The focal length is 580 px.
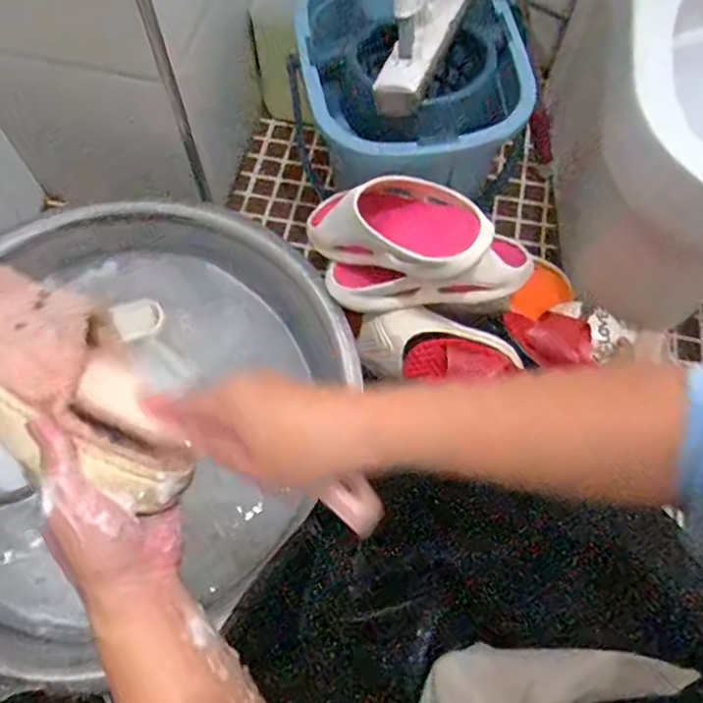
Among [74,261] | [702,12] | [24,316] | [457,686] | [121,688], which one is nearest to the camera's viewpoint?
[121,688]

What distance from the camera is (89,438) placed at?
0.347m

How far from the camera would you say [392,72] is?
65.0 cm

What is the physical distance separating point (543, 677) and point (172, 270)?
0.678m

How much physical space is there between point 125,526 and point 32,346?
0.128 m

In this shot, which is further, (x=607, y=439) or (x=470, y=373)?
(x=470, y=373)

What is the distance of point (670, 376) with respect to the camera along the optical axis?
28.0cm

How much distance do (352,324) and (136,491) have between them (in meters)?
0.470

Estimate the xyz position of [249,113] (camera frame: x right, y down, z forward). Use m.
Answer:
(-0.192, -0.451, 1.095)

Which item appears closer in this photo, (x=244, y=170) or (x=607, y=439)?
(x=607, y=439)

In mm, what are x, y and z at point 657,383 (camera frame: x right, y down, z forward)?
(150, 16, 284)

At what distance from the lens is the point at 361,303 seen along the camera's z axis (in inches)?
29.29

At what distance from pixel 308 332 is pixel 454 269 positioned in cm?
27.3

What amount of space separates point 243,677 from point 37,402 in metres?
0.196

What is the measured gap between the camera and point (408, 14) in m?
0.625

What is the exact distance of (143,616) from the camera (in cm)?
31.2

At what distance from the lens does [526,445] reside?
1.085 ft

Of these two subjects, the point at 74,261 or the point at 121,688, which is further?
the point at 74,261

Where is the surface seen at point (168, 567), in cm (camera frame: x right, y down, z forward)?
(-10.7, 12.7, 33.9)

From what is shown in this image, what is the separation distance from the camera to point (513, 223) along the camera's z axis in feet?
3.306

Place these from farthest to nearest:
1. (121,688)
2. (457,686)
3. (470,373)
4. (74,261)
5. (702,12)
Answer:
(702,12), (74,261), (470,373), (457,686), (121,688)

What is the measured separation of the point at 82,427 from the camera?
0.349 metres

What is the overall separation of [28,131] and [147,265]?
0.346 m
